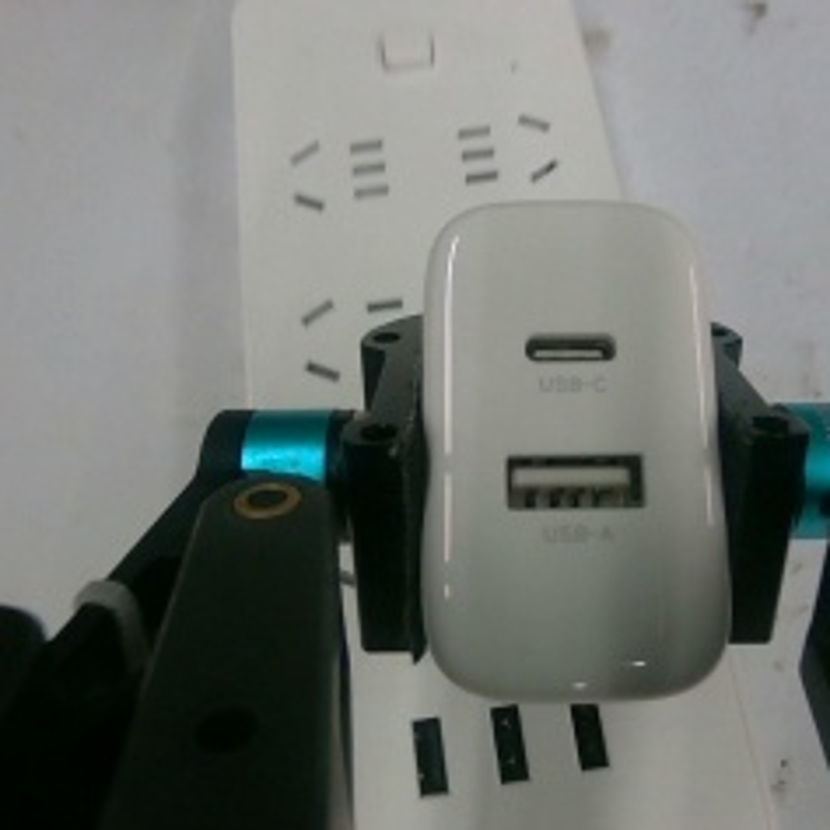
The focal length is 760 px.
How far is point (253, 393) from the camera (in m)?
0.155
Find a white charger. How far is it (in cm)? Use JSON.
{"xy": [572, 530], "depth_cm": 8.8}
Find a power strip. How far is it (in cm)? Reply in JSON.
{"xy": [418, 113], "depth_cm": 17.9}
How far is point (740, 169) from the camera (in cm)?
20.9
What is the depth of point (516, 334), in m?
0.094
